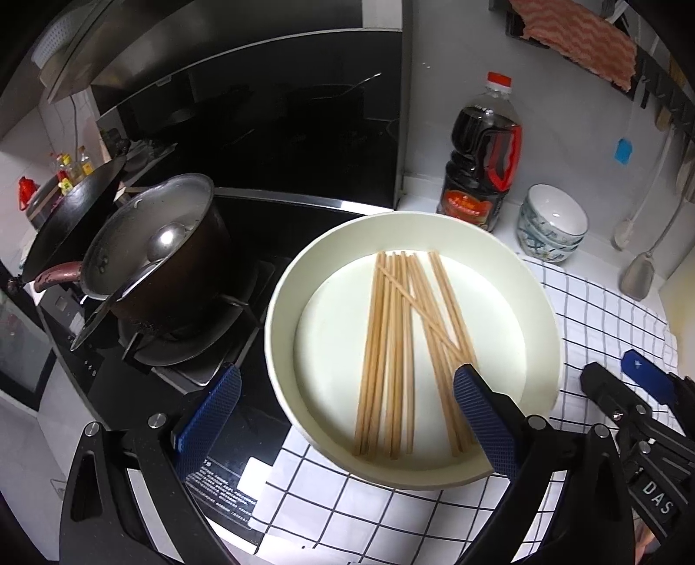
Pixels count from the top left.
Input: Which one is more in the foreground, the point at (164, 214) or the point at (421, 411)? Tell me briefly.
Output: I'd say the point at (421, 411).
Input: Tell me how far it is between the white round plate near (278, 304) and the point at (301, 237). Use inches. Round it. Tell me briefly.
Output: About 8 inches, straight-line.
Input: As seen in the photo, which lies farther from the camera: the point at (519, 326) or the point at (331, 198)? Tell me briefly.
Output: The point at (331, 198), it's more distant.
Input: Measure how far the point at (519, 326) and the point at (421, 411) are from each other. Use inches. Round it. Tell me briefly.
Output: Estimated: 6 inches.
